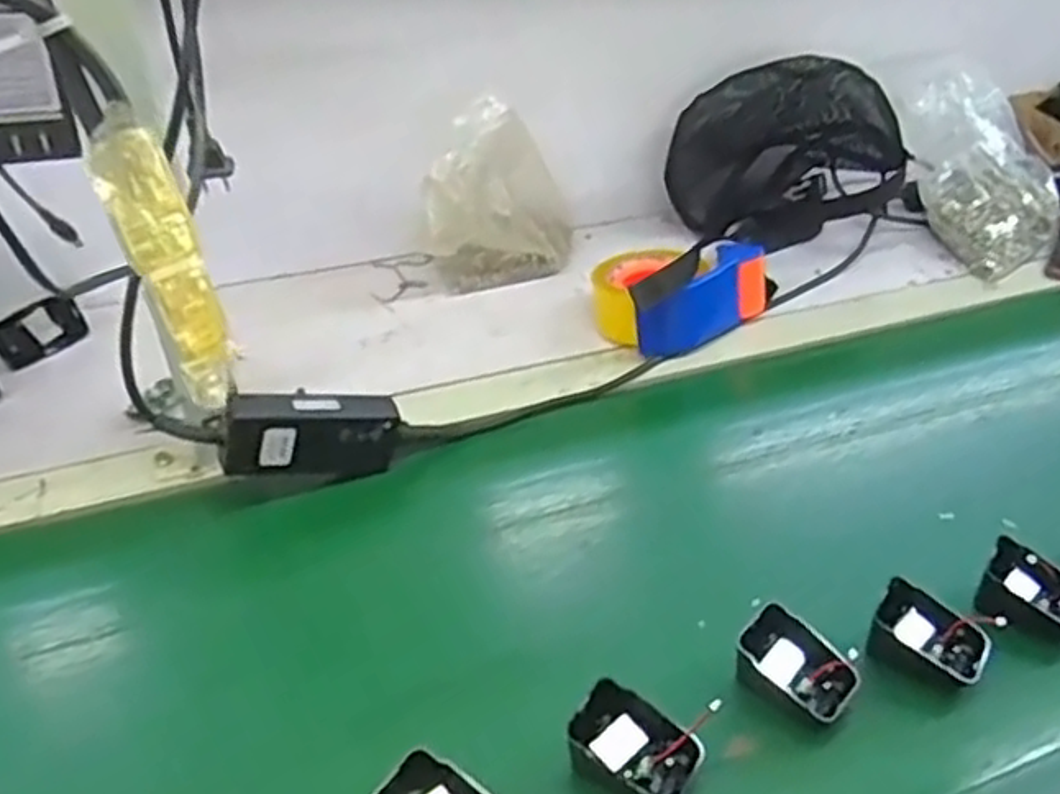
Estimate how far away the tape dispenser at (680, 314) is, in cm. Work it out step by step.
Edge pixels: (593, 313), (770, 289)
True size ≈ 16.3 cm
Apparent size = √((770 − 593)² + (313 − 289)²) = 179 px
Focal length ≈ 950 px
Depth = focal length × true size / apparent size = 950 × 16.3 / 179 = 86.5 cm
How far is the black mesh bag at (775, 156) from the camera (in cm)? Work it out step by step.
Edge pixels: (667, 153), (908, 153)
True size ≈ 25.3 cm
Apparent size = 908 − 667 = 241 px
Depth = focal length × true size / apparent size = 950 × 25.3 / 241 = 99.7 cm
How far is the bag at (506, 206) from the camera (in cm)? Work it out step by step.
Edge pixels: (493, 95), (493, 287)
True size ≈ 17.9 cm
Apparent size = 287 − 95 = 192 px
Depth = focal length × true size / apparent size = 950 × 17.9 / 192 = 88.6 cm
